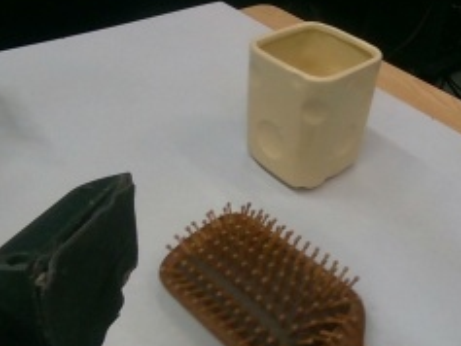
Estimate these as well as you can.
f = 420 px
### Check this for me: is the cup narrower than 0.16m?
yep

### Which vertical direction in the frame gets the cup over to the wooden hairbrush?
down

